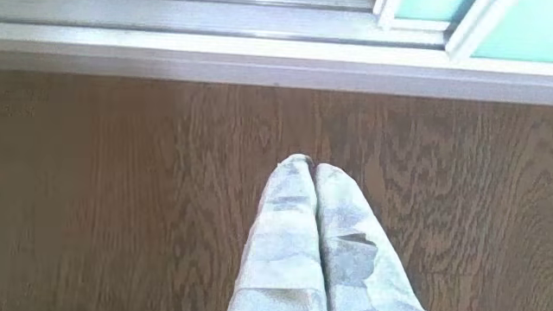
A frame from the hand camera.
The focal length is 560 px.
**Question:** Tell me the distance between the camera and the point at (510,5). [centimetres]
**Answer:** 54 centimetres

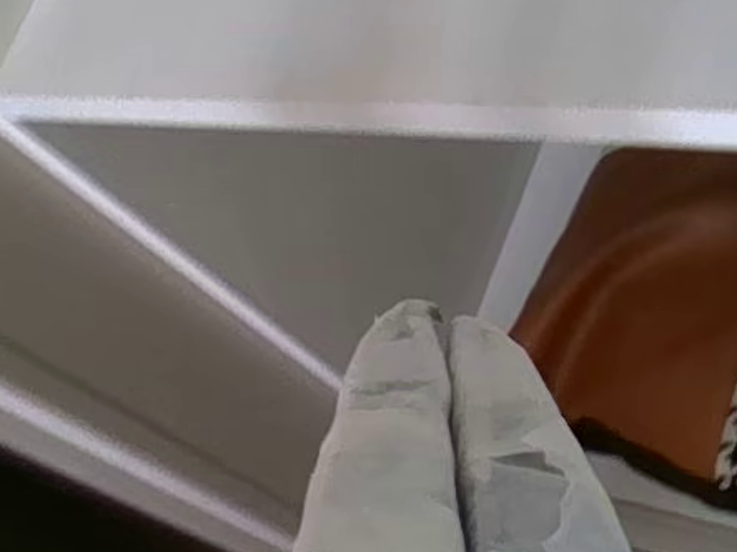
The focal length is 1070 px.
**Question:** Tell me the distance between the camera and the point at (203,514). [centimetres]
**Answer:** 76 centimetres

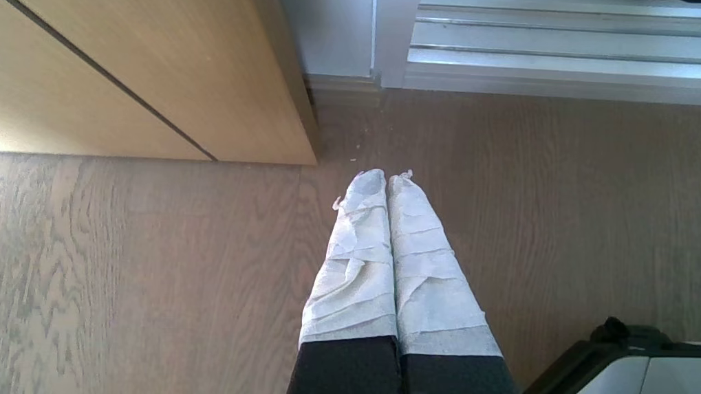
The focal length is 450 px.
**Question:** Tell me the distance between the camera and the point at (242,120). [centimetres]
**Answer:** 50 centimetres

